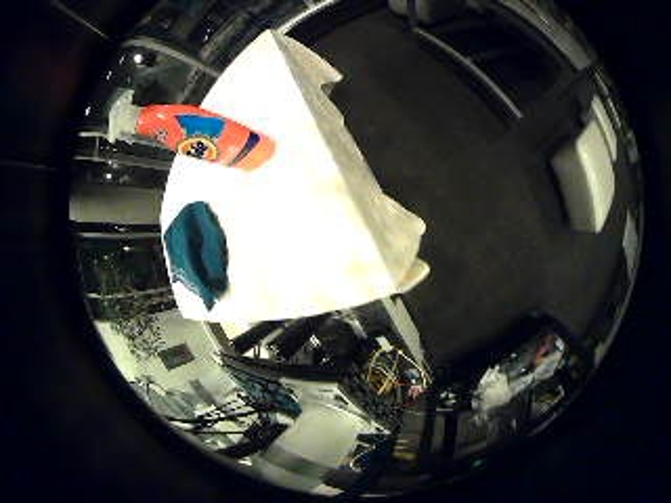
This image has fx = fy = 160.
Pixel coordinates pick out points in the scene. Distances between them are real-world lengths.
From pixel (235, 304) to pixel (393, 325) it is 55 cm.
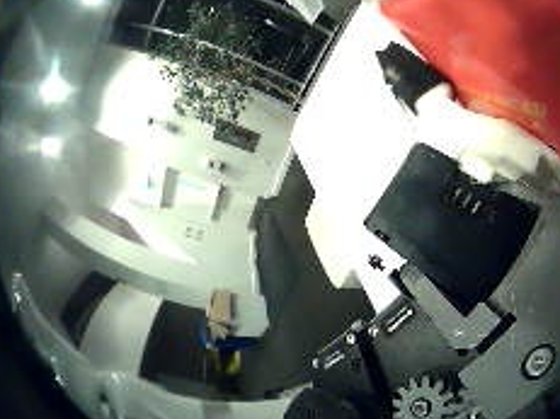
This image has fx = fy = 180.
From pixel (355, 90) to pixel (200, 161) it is 306 cm.
